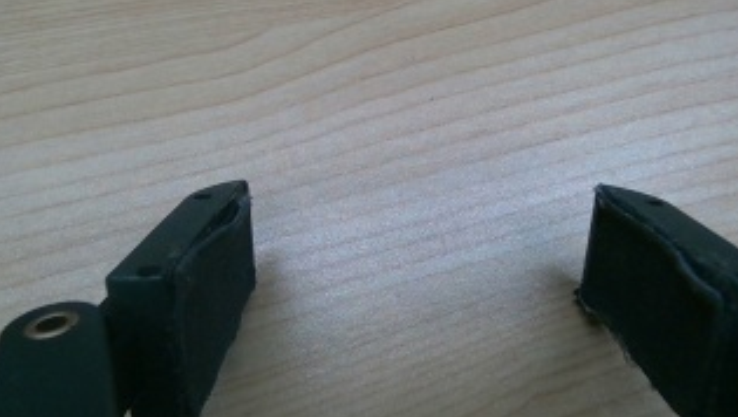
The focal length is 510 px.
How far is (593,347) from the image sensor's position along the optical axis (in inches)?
4.27

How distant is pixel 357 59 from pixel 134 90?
6.0 cm

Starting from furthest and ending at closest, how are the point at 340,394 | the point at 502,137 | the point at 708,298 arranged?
the point at 502,137 → the point at 340,394 → the point at 708,298

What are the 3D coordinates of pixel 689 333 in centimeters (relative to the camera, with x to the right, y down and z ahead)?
(4.3, 1.7, 6.9)

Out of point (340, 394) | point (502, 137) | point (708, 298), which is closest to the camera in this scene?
point (708, 298)

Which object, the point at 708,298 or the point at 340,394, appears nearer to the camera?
the point at 708,298

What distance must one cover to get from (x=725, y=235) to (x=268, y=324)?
10.8cm

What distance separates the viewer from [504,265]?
116 mm

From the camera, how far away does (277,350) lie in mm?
107

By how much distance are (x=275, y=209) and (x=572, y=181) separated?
0.073 meters

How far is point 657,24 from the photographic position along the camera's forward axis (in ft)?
0.483

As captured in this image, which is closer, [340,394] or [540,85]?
[340,394]

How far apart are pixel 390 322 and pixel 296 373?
0.022 metres

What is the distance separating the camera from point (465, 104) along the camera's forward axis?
0.437 ft

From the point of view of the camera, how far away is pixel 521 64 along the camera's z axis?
0.139 metres

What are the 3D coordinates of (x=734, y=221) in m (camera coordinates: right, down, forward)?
(0.088, 0.003, 0.122)

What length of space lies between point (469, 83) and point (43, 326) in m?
0.111

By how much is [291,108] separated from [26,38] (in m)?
0.079

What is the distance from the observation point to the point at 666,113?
13.4cm

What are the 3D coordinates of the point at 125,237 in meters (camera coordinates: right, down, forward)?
(-0.055, 0.007, 0.116)

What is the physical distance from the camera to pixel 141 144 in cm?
12.6

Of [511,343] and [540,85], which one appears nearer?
[511,343]

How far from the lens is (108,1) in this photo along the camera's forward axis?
14.6cm
